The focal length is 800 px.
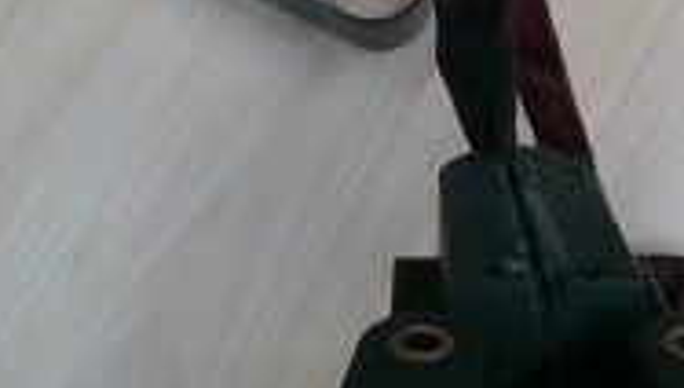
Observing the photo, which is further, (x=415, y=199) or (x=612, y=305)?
(x=415, y=199)

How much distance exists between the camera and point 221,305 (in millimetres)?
273

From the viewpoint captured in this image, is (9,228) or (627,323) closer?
(627,323)

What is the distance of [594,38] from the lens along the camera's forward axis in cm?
27.3

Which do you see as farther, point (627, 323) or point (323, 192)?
point (323, 192)

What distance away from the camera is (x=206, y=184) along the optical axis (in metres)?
0.280

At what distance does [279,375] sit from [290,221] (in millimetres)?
51

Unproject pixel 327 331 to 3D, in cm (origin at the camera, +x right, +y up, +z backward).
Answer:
(-0.4, -4.5, -26.8)

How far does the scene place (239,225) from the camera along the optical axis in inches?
10.89

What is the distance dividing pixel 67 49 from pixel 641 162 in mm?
206

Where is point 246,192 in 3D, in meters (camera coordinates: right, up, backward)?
(-0.032, 0.001, -0.278)

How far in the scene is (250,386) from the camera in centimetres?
26.9

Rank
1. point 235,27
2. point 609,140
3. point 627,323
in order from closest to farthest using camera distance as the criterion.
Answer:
point 627,323
point 609,140
point 235,27

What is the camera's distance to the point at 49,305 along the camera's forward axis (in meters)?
0.280

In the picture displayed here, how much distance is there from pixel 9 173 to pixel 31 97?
1.10 inches

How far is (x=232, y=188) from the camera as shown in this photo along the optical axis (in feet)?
0.915

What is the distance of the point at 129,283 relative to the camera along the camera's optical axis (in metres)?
0.278

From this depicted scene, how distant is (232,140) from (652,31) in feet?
0.504

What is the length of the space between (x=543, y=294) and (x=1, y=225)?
24.5 centimetres

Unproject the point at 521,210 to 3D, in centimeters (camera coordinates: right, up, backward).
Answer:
(2.3, -0.2, -9.9)

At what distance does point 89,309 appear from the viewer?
278mm

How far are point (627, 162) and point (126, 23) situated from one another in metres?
0.184

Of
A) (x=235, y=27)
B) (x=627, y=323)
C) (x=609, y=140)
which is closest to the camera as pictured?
(x=627, y=323)
